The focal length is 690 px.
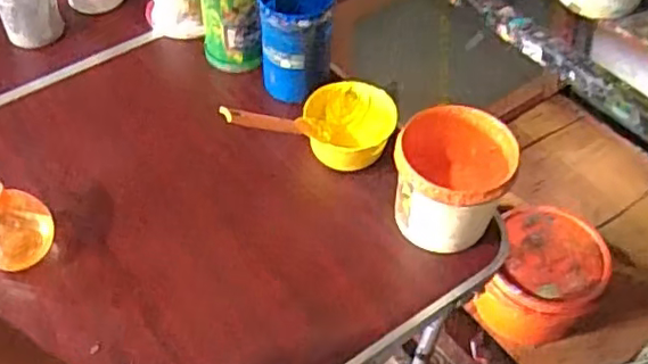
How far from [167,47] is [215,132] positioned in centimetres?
20.8

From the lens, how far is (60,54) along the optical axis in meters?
0.99

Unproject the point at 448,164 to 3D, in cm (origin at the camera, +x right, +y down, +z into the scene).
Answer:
(15.0, -2.1, 84.7)

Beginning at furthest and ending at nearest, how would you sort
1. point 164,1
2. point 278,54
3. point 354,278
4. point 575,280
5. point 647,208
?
point 647,208 → point 575,280 → point 164,1 → point 278,54 → point 354,278

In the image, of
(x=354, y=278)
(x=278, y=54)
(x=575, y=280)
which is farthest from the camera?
(x=575, y=280)

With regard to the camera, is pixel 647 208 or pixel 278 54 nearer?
pixel 278 54

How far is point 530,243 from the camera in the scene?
50.02 inches

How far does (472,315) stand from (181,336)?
794mm

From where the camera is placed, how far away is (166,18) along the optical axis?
40.57 inches

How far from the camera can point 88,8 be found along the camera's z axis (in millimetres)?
1053

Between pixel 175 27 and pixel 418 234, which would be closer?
pixel 418 234

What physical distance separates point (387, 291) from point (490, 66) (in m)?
0.88

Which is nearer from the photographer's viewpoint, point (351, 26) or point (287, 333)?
point (287, 333)

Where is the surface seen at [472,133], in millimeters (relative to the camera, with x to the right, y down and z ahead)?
(164, -54, 779)

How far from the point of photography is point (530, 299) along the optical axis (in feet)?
3.94

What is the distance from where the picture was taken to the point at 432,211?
765mm

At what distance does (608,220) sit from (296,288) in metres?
0.98

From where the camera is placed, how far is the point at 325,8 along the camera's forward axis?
868 millimetres

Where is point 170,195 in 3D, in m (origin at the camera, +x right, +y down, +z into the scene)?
(-0.189, 0.016, 0.832)

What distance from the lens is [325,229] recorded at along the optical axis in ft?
2.71

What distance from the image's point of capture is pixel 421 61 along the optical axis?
50.67 inches

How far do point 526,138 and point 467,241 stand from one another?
3.131 feet

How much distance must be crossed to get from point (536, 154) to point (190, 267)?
42.70 inches
